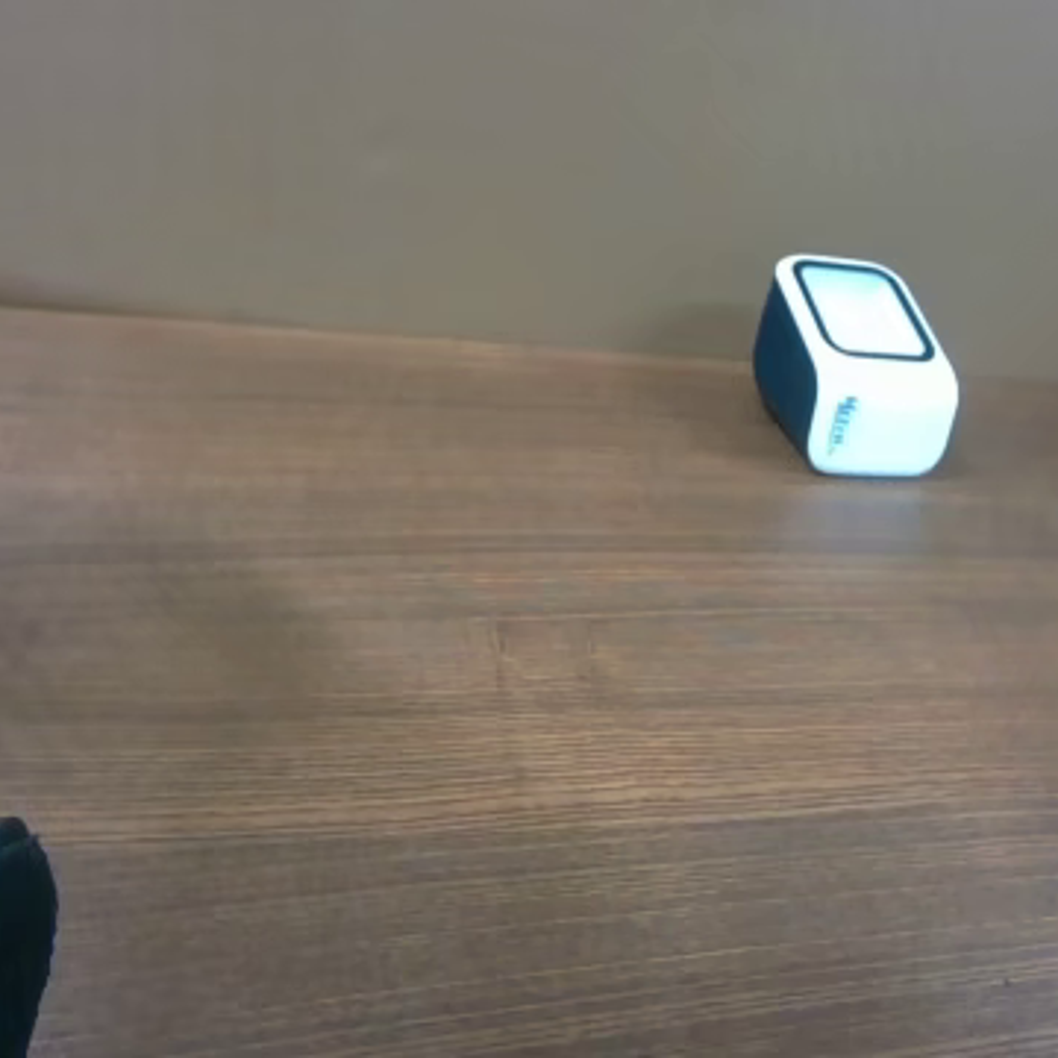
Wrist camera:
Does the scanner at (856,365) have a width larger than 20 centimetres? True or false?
false
